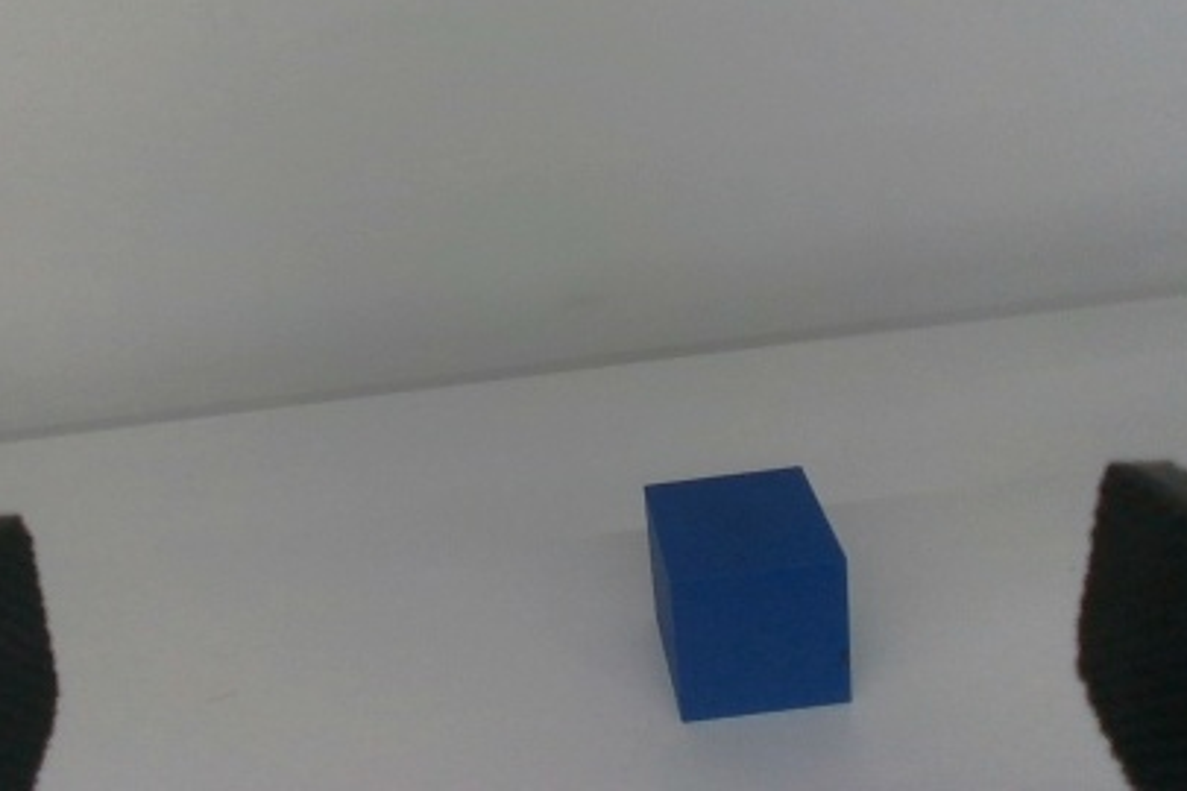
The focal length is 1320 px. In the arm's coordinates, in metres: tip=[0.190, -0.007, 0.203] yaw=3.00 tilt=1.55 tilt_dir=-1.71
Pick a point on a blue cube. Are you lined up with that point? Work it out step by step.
Blue cube: at (748, 590)
Spot straight below the gripper: below the image
Error right in the image: about 0.049 m
Error up in the image: about 0.206 m
Image right, in the arm's axes = (cos(yaw), sin(yaw)) = (cos(3.00), sin(3.00)) = (-0.990, 0.141)
Image up, in the arm's axes = (-sin(yaw), cos(yaw)) = (-0.141, -0.990)
Move = error right * image right + error up * image up = 0.049 * (-0.990, 0.141) + 0.206 * (-0.141, -0.990) = (-0.078, -0.197) m
Target = tip + move = (0.190, -0.007) + (-0.078, -0.197) = (0.112, -0.204) m
Distance to move = sqrt((-0.078)^2 + (-0.197)^2) = 0.212 m
Lined up (within 0.02 m)? 0.212 >= 0.02, so no
